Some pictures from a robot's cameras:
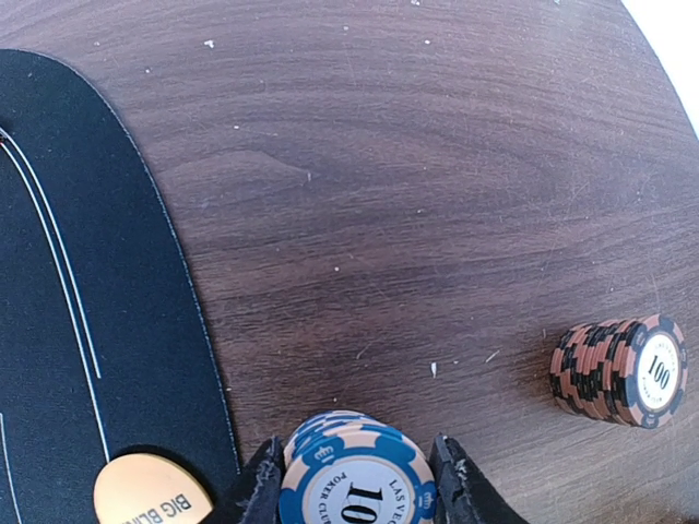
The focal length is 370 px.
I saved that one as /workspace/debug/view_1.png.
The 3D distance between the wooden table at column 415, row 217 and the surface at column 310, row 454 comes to 9 centimeters.
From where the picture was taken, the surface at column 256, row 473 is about 7 centimeters away.
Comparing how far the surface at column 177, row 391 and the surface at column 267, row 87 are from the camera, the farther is the surface at column 267, row 87.
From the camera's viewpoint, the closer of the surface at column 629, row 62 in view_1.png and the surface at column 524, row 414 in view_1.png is the surface at column 524, row 414 in view_1.png.
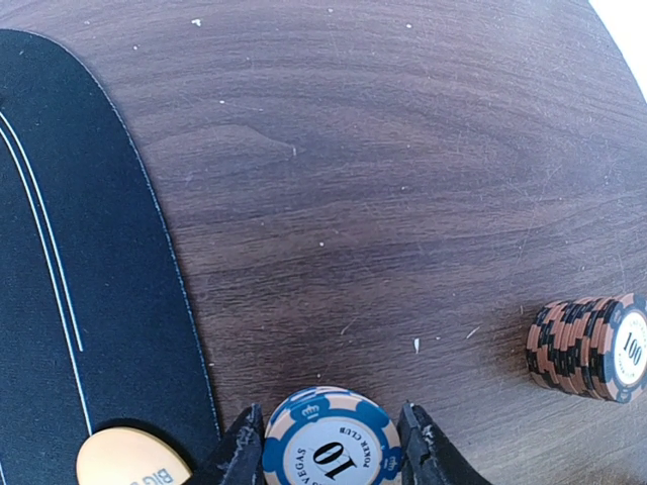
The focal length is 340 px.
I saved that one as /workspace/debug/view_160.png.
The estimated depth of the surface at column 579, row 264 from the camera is 13 centimeters.
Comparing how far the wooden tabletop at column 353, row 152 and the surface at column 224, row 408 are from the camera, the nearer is the surface at column 224, row 408.
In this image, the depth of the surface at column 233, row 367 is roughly 11 centimeters.
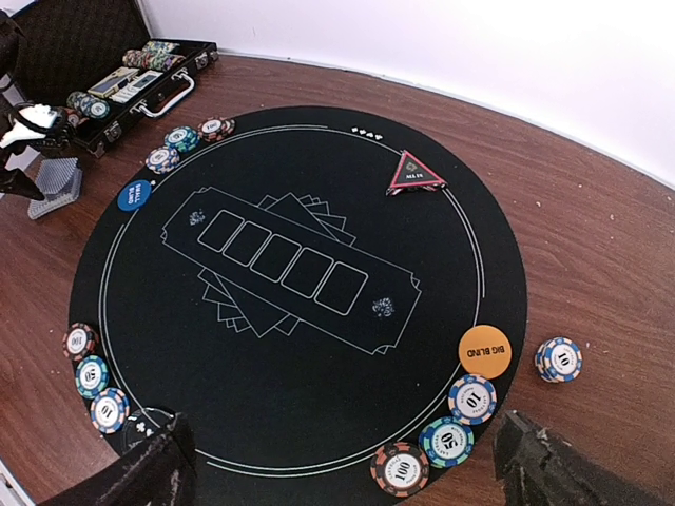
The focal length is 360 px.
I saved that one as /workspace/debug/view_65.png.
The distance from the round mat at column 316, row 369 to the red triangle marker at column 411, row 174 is 23 centimeters.
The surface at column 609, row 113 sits 39 centimeters from the camera.
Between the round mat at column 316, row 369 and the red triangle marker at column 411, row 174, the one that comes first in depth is the round mat.
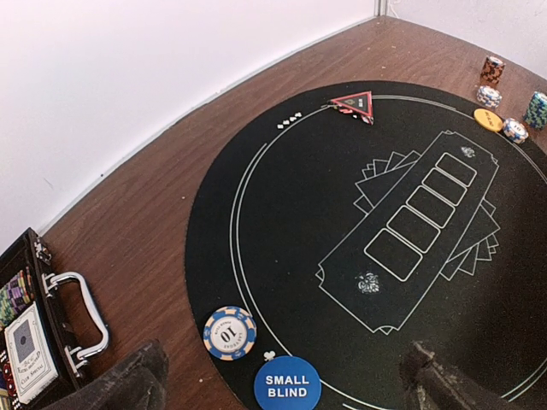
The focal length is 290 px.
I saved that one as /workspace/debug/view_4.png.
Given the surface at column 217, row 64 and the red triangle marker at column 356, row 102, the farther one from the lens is the surface at column 217, row 64.
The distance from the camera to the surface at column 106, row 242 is 28 centimeters.
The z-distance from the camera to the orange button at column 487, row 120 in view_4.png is 33 centimeters.
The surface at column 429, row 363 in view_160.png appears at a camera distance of 11 centimeters.
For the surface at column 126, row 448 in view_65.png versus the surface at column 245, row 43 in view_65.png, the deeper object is the surface at column 245, row 43 in view_65.png.
